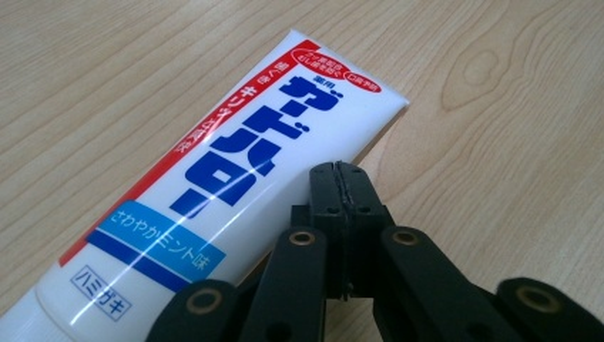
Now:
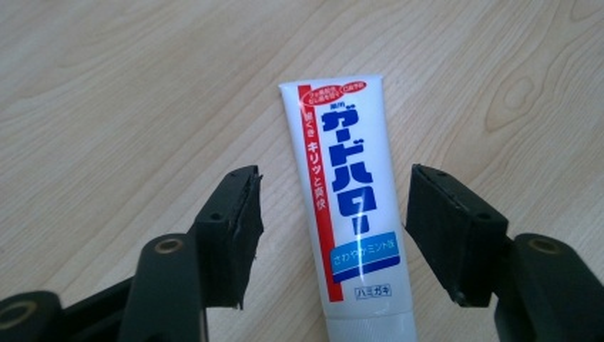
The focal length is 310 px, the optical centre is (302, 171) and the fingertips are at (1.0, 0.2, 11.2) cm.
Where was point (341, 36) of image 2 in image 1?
out of view
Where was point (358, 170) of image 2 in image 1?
[264, 150]
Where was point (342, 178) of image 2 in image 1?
[236, 143]
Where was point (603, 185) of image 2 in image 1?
[596, 181]
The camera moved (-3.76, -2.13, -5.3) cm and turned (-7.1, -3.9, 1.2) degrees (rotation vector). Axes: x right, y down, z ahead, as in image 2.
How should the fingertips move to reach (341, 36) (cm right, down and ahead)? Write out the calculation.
In image 1: out of view, so can't triangulate
Estimated depth ~ 19.9 cm
Right of the camera = (x - centre x) * depth / focal length = (341 - 302) * 19.9 / 310 = 2.5 cm
Down from the camera = (y - centre y) * depth / focal length = (36 - 171) * 19.9 / 310 = -8.7 cm
From the fingertips = (right, down, depth) - fingertips = (2.5, -8.7, 19.9) - (1.0, 0.2, 11.2) = (1.5, -8.9, 8.7) cm
Between the fingers? no
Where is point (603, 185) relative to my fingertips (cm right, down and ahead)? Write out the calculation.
In image 1: (596, 181)
Lens distortion: small
Corrected for the turn = (596, 181) rotated by (7.1, 3.9, -1.2) degrees = (640, 135)
Parallax in y = 135 - 185 = -50 px
Pixels from centre = 135 - 171 = -36 px
Depth = (focal length * move down - pixels from centre * move ahead) / parallax = (310 * (-2.13) - (-36) * (-5.3)) / (-50) = (-660.3 - 190.8) / (-50) = -851.1 / (-50) = 17.0 cm
Right of the camera ~ 16.7 cm
Down from the camera ~ 0.8 cm
From the fingertips = (right, down, depth) - fingertips = (16.7, 0.8, 17.0) - (1.0, 0.2, 11.2) = (15.7, 0.6, 5.8) cm
Between the fingers? no
